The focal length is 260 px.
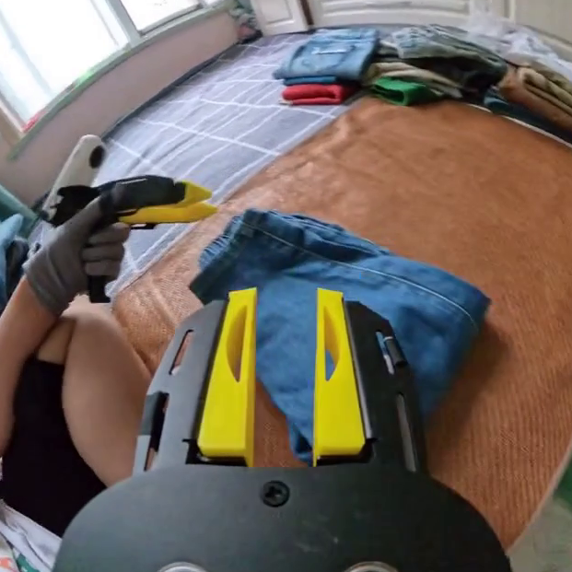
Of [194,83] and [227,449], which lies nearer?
[227,449]

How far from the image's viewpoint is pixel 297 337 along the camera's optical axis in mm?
272

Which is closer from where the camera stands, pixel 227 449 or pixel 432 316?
pixel 227 449

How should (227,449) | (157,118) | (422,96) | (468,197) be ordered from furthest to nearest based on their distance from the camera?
(157,118)
(422,96)
(468,197)
(227,449)

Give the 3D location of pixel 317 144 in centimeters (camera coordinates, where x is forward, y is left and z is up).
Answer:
(54.7, -7.0, 32.8)

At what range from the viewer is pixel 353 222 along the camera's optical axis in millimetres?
393

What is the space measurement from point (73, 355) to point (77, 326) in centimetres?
4.5

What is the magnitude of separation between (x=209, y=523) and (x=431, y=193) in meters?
0.476

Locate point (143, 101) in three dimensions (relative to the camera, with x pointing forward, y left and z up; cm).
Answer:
(144.4, 104.2, 133.8)

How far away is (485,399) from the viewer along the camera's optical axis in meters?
0.212

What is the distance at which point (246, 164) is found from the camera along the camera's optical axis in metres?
0.579

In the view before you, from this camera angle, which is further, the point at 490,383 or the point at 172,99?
the point at 172,99

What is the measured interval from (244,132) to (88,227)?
60.8 cm

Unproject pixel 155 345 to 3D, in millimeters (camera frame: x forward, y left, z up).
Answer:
(376, 209, -93)

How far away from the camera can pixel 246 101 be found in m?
0.848

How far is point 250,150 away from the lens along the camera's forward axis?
613 millimetres

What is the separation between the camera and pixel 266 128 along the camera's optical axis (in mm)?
664

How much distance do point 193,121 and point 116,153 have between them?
1.676 feet

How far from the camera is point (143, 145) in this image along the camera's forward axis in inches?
37.16

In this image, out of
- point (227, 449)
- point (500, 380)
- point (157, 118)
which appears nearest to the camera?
point (227, 449)

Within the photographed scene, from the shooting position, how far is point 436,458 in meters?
0.201

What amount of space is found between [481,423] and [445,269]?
198 millimetres

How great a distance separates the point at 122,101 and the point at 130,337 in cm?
189.5
